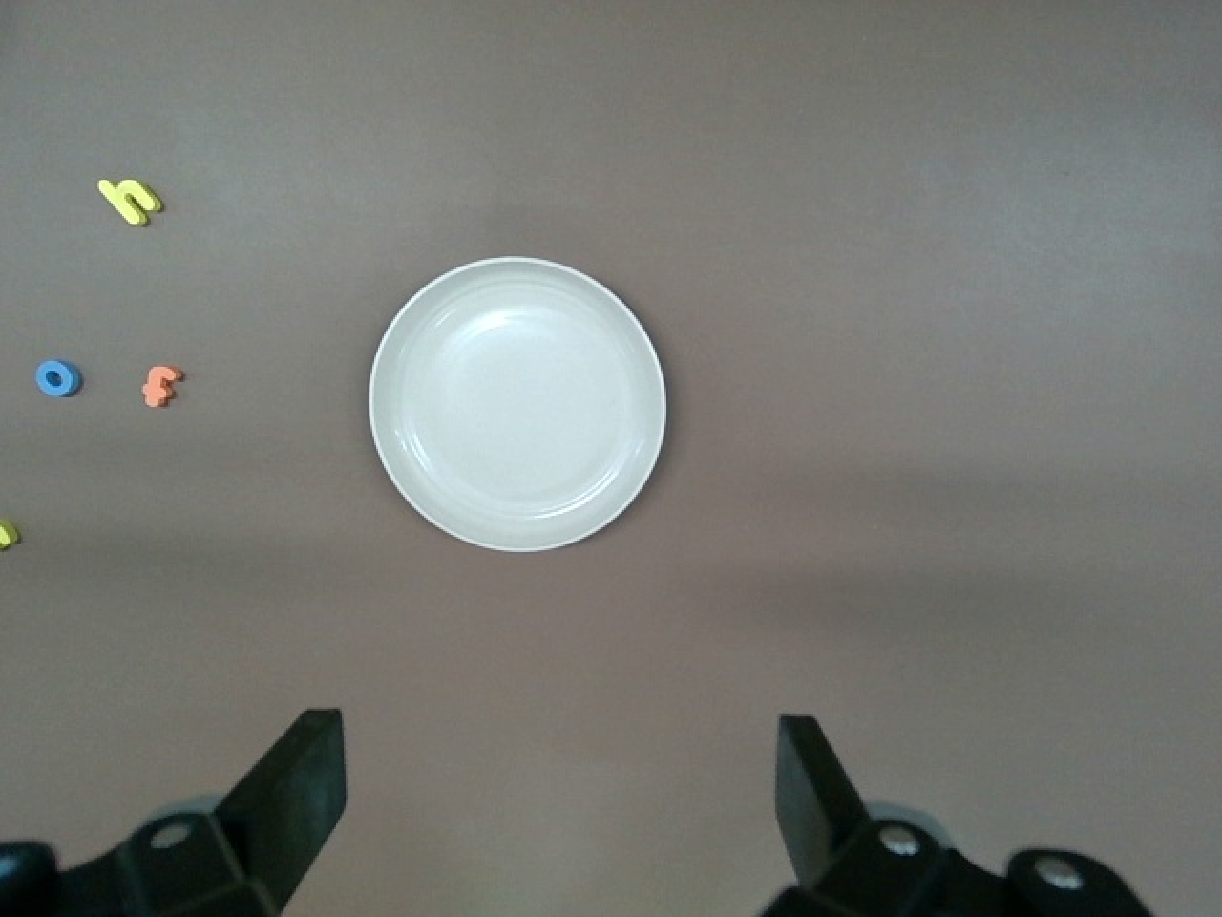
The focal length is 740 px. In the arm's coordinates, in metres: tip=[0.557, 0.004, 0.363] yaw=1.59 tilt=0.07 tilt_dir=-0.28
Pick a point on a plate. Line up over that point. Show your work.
Plate: at (520, 386)
Where the gripper would land: (606, 452)
Gap right in the image ~ -0.059 m
Gap up in the image ~ 0.046 m
Image right, in the arm's axes = (cos(yaw), sin(yaw)) = (cos(1.59), sin(1.59)) = (-0.019, 1.000)
Image up, in the arm's axes = (-sin(yaw), cos(yaw)) = (-1.000, -0.019)
Move = gap right * image right + gap up * image up = -0.059 * (-0.019, 1.000) + 0.046 * (-1.000, -0.019) = (-0.045, -0.060) m
New position = tip + move = (0.557, 0.004) + (-0.045, -0.060) = (0.512, -0.056) m
Length of the move = sqrt((-0.045)**2 + (-0.060)**2) = 0.075 m
Lined up to begin with (within 0.02 m)? 0.075 >= 0.02, so no
